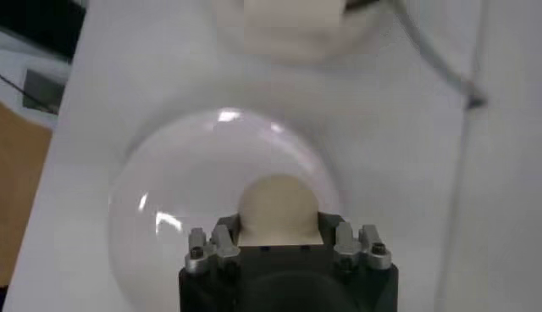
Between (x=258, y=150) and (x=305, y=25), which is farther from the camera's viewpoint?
(x=258, y=150)

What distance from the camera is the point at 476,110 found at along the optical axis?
0.437 metres

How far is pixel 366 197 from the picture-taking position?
41.6 cm

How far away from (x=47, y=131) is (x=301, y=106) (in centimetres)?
118.9

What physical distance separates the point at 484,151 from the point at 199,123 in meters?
0.439

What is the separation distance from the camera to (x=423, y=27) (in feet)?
1.451

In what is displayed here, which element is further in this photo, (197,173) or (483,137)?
(483,137)

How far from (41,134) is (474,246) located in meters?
1.453

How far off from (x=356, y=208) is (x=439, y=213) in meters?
0.132

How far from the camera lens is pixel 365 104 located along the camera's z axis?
42.6 cm

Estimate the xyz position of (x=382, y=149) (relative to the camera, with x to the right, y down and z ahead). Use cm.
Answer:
(16.6, -1.7, 42.3)

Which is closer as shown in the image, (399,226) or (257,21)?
(257,21)

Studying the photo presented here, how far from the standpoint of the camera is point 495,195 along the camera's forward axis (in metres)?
0.431

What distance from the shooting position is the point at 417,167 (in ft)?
1.394

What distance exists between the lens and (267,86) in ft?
1.367

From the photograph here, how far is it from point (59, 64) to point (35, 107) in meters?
0.167

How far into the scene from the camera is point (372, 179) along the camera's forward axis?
1.374 feet

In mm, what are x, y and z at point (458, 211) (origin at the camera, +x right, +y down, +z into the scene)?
(286, 78, 425)

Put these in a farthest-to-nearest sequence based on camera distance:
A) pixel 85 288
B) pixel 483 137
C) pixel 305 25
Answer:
pixel 483 137 → pixel 85 288 → pixel 305 25

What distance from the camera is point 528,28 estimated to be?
1.489ft

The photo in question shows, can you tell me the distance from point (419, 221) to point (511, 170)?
0.571 feet

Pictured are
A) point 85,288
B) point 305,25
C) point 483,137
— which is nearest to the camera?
point 305,25

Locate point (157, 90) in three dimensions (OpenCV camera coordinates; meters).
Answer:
(-0.167, -0.102, 0.404)
